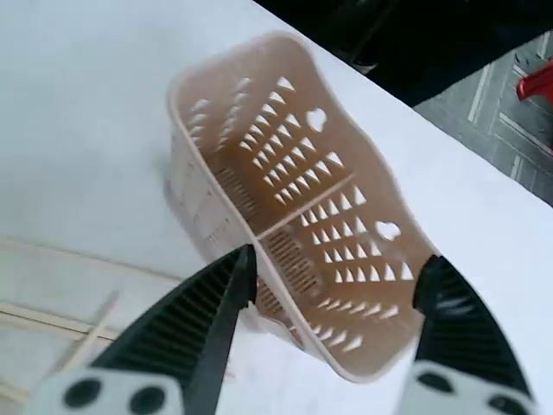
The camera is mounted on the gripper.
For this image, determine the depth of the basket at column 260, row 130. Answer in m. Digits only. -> 0.285
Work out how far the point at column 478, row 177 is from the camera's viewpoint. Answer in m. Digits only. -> 0.400
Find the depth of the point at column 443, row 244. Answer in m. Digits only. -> 0.373
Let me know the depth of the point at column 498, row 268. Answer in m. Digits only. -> 0.385
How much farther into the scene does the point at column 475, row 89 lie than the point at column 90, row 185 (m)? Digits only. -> 1.120
